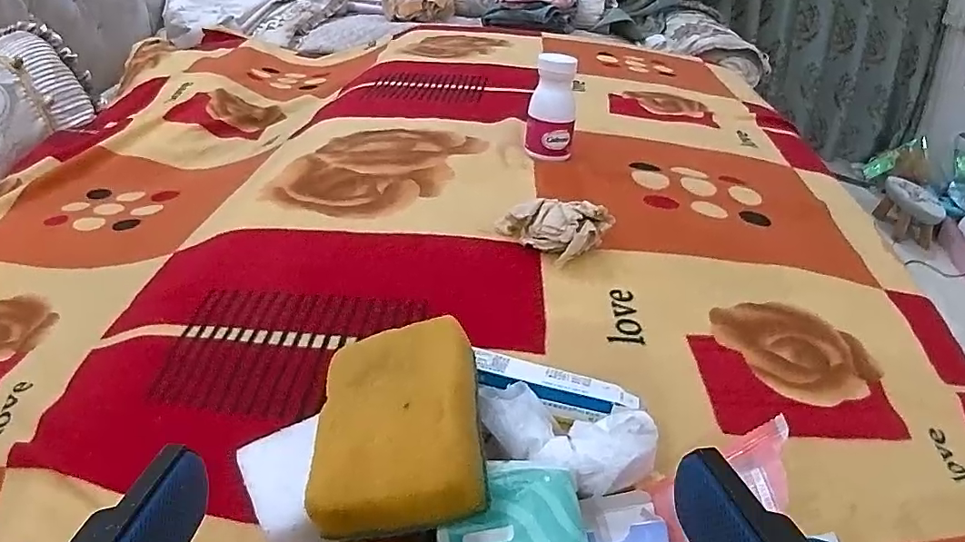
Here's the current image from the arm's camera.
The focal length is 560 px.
Point to a bed, then give the depth in inches. If it isn't there, say skip.
Answer:
column 768, row 271, 16in
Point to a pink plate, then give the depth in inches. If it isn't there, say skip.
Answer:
skip
Give the pixel coordinates of the yellow sponge. If it isn't there, say skip.
Answer:
column 400, row 439
At which pixel can you see the white bottle, and how far away, in inches? If it isn't there, say skip.
Answer:
column 552, row 108, 20in
The crumpled paper at column 554, row 226 is how far from the camera? I need it in inches. No need to be exact. If it isn't there, say skip.
Answer:
16in.
